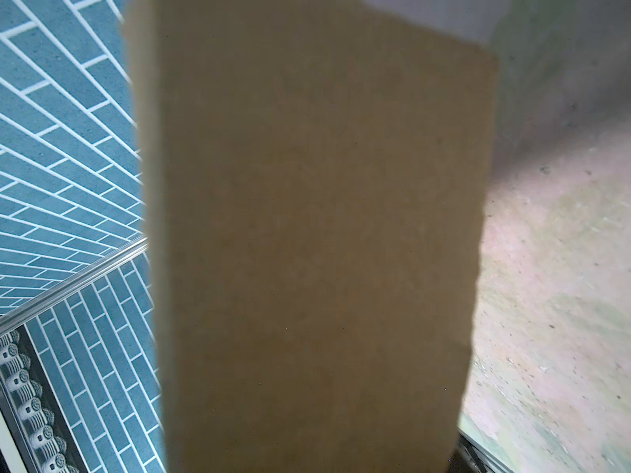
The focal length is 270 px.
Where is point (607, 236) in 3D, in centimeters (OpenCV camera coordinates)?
(11.5, 0.0, 9.9)

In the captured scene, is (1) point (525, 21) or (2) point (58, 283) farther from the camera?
(2) point (58, 283)

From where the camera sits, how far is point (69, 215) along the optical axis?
0.621m

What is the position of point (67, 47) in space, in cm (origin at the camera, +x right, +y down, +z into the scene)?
(-32.4, -23.2, 38.1)

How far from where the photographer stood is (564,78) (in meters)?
0.089

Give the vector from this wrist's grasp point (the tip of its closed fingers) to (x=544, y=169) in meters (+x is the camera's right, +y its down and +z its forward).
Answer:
(0.093, -0.081, 0.017)

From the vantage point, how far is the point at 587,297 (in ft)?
0.387

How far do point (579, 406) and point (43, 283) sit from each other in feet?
3.623

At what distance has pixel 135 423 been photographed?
79.1 centimetres

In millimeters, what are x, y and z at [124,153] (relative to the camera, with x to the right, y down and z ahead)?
(-383, -154, 566)

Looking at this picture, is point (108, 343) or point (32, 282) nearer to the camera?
point (32, 282)

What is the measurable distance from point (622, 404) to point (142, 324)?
991 mm

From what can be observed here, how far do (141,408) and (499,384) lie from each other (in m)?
0.949

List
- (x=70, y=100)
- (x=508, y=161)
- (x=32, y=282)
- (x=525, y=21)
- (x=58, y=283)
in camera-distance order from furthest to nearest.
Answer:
(x=58, y=283)
(x=32, y=282)
(x=70, y=100)
(x=508, y=161)
(x=525, y=21)

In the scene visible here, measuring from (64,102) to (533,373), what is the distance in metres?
0.654

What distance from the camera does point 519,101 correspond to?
0.105m

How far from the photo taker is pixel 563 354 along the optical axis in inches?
5.80

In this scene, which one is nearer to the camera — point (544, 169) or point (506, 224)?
point (544, 169)

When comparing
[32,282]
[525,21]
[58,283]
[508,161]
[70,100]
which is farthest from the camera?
[58,283]

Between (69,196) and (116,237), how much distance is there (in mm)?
235

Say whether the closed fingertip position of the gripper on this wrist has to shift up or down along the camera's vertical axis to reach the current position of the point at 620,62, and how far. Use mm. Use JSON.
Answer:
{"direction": "up", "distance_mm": 103}

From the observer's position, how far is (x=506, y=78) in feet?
0.347

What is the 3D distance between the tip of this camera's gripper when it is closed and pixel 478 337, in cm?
19.6

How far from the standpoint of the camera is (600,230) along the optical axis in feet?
0.329

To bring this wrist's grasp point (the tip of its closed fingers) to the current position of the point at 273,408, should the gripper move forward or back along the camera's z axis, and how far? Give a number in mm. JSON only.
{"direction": "back", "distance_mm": 31}

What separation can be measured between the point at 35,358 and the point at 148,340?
34.0cm

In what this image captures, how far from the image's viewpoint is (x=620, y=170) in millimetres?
86
